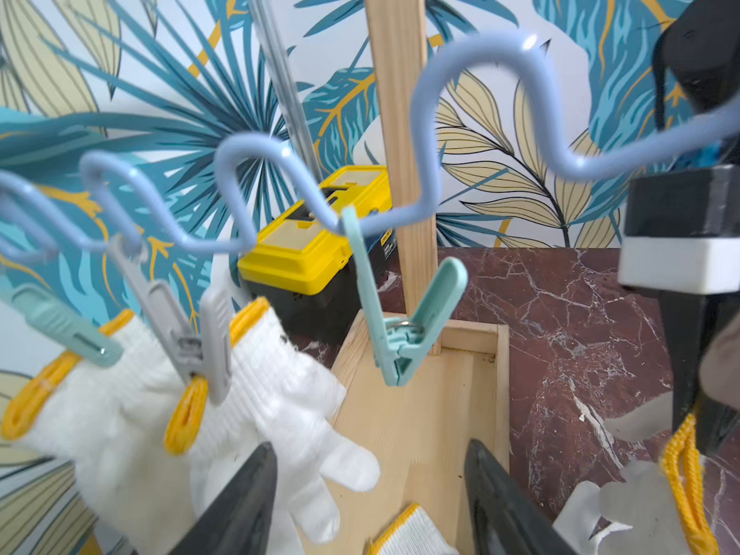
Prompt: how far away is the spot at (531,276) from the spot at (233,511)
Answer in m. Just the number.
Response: 0.624

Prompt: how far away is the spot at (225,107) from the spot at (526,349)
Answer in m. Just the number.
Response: 0.629

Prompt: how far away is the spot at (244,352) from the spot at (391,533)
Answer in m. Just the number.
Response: 0.286

